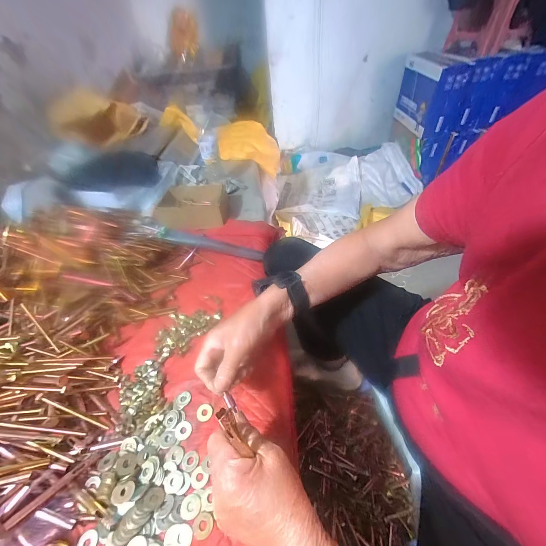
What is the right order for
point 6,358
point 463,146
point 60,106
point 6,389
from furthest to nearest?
point 463,146 > point 60,106 > point 6,358 > point 6,389

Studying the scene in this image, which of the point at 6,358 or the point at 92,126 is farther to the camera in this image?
the point at 92,126

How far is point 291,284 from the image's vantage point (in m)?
0.341

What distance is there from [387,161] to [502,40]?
0.776 metres

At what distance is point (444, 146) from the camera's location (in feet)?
5.250

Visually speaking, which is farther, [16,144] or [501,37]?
[501,37]

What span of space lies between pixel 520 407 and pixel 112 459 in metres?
0.428

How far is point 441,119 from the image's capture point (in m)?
1.528

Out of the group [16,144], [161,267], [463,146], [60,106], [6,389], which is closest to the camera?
[6,389]

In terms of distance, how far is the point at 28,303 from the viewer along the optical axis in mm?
465

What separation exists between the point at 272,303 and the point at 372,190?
4.726 feet

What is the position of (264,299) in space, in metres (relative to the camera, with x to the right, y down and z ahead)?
(-0.011, 0.034, 0.336)

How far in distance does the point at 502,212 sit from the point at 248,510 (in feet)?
1.046

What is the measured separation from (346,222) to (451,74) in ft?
3.225

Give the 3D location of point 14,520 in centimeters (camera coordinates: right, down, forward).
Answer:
(-27.1, 26.0, 26.9)

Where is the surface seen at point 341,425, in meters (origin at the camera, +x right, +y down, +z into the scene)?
(0.173, 0.386, 0.650)

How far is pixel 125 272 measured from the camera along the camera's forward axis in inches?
21.63

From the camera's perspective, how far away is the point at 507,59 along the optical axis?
1.423 m

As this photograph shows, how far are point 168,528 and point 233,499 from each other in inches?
5.48

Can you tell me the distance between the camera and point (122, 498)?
0.953 ft

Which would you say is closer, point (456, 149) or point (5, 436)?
point (5, 436)

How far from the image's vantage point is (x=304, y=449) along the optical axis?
588 mm

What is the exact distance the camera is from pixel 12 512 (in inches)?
10.71
